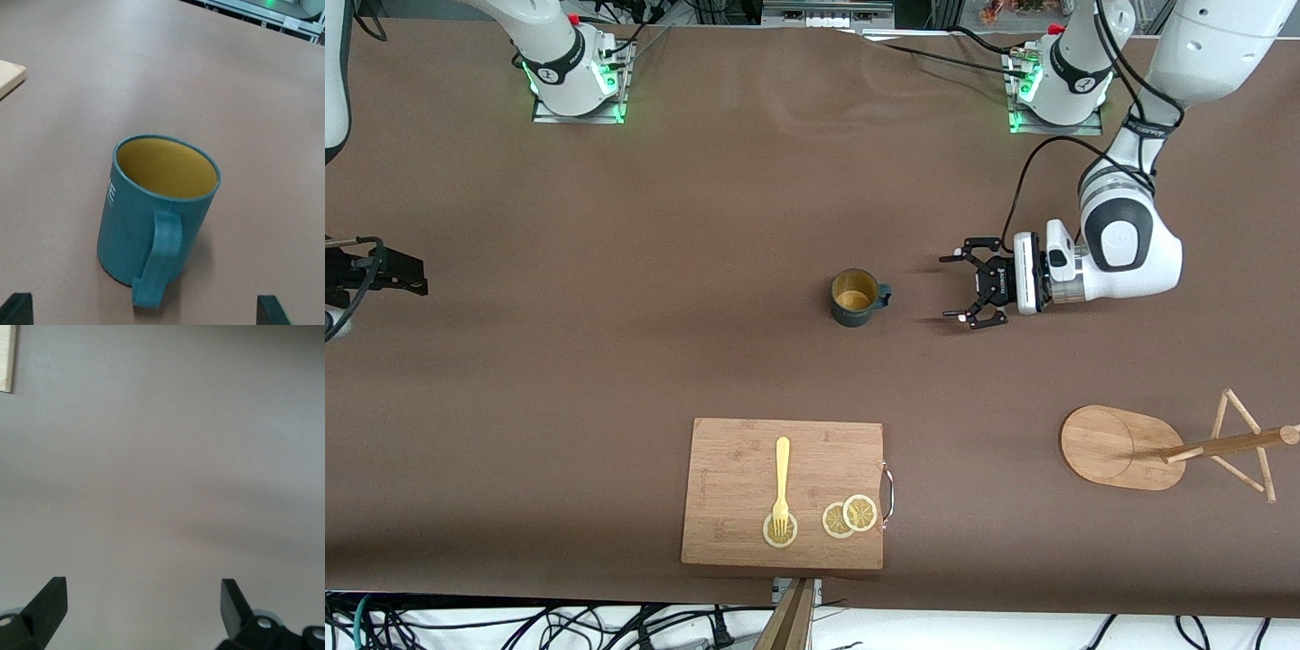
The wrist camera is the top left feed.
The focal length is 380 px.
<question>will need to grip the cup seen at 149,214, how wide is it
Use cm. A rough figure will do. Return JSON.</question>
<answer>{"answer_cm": 7}</answer>
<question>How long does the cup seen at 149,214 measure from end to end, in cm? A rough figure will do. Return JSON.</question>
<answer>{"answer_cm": 12}</answer>
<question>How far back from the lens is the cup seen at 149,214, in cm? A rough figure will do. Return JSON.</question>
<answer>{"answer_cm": 25}</answer>
